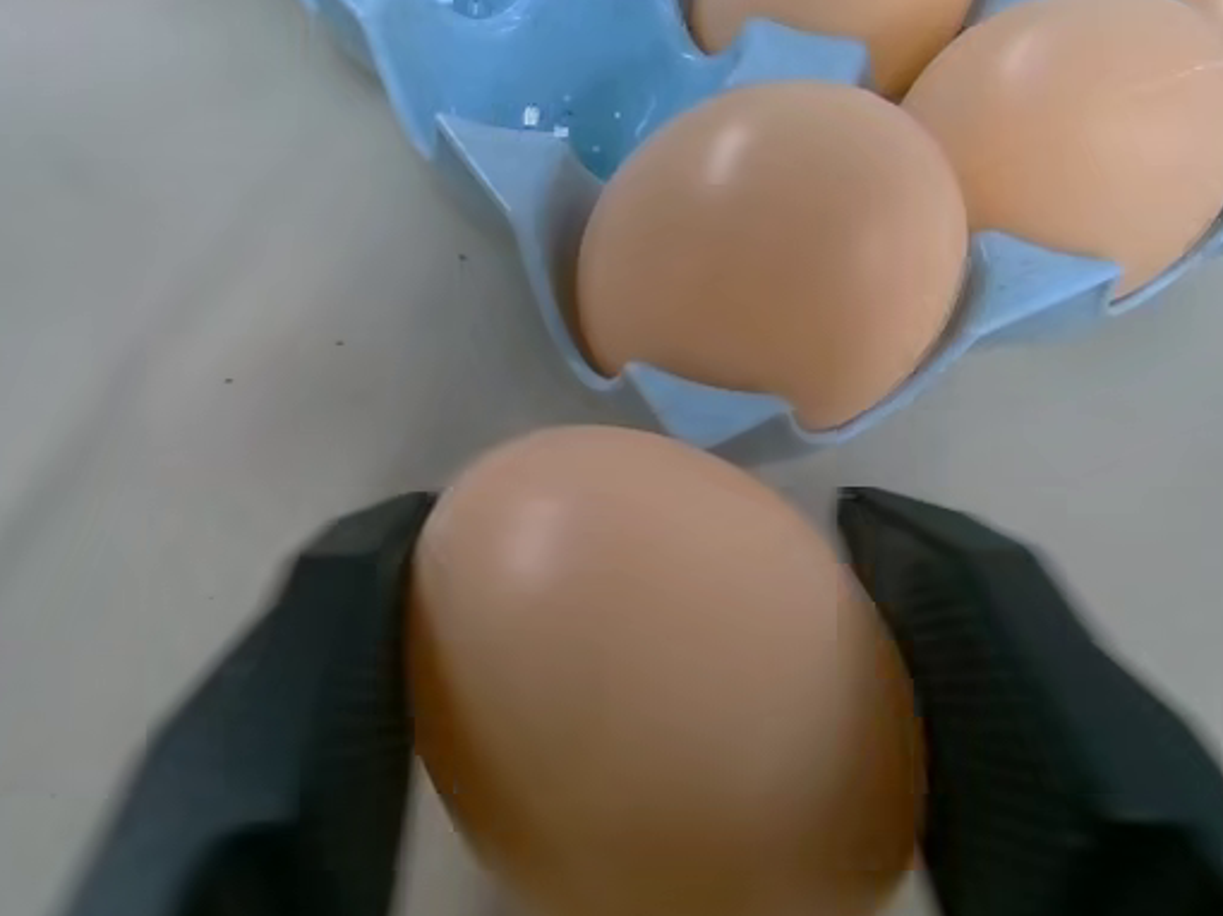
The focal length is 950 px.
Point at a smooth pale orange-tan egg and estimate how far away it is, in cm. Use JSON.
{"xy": [667, 713], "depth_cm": 7.0}
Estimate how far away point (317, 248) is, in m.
0.158
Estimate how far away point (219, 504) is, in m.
0.124
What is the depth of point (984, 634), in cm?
7.1
